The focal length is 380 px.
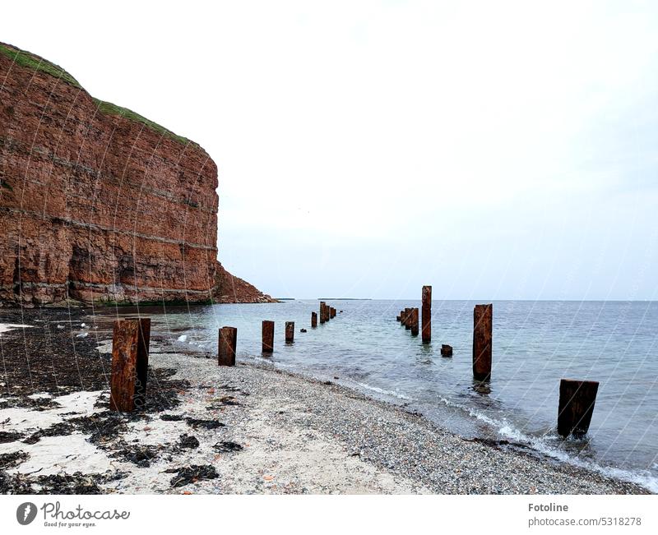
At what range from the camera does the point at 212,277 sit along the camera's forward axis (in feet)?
233

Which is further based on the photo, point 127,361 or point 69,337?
point 69,337

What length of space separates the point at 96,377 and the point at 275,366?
23.5 feet

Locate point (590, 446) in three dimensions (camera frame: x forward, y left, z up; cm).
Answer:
(754, -519, -355)

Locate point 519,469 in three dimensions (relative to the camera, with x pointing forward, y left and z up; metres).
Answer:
(5.48, -2.74, -2.91)

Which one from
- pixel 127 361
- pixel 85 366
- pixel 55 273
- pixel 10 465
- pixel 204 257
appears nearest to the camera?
pixel 10 465

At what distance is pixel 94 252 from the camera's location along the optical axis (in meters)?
44.2

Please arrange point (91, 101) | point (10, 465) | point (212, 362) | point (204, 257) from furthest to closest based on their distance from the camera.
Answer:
point (204, 257) → point (91, 101) → point (212, 362) → point (10, 465)

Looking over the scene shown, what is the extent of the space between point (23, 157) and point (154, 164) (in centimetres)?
2145

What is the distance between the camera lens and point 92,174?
148 ft

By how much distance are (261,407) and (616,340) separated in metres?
34.2

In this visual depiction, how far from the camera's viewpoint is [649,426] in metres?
8.98

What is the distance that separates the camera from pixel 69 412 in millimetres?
6445

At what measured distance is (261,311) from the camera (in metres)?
72.8

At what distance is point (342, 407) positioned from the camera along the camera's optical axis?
8.27 m

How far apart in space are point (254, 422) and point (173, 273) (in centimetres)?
5633

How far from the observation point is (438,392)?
11.8 m

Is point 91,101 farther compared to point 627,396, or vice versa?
point 91,101

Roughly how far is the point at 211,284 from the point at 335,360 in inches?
2242

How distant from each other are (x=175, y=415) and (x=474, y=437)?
5656 mm

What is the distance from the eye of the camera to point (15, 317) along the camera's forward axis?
25.6 metres

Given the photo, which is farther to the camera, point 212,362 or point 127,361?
point 212,362

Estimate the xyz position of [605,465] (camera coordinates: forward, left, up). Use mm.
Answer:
(6695, -4868, -3486)
